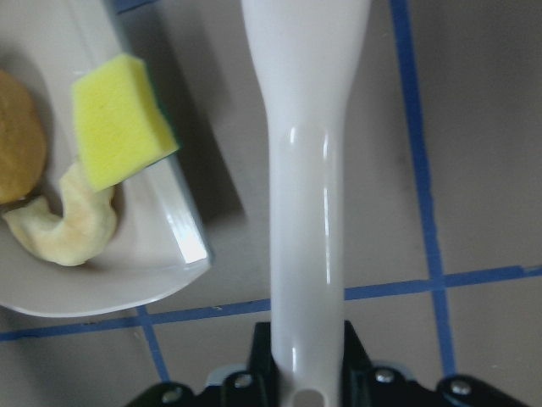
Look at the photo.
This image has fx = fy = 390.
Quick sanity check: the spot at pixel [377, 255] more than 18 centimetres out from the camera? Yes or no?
Yes.
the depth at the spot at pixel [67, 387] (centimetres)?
38.5 centimetres.
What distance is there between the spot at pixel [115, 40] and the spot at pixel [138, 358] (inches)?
10.5 inches.
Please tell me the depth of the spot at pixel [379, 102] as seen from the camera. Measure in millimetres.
252 millimetres.
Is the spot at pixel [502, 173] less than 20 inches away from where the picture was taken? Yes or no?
Yes.
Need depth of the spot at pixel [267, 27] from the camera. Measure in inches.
4.8 inches.
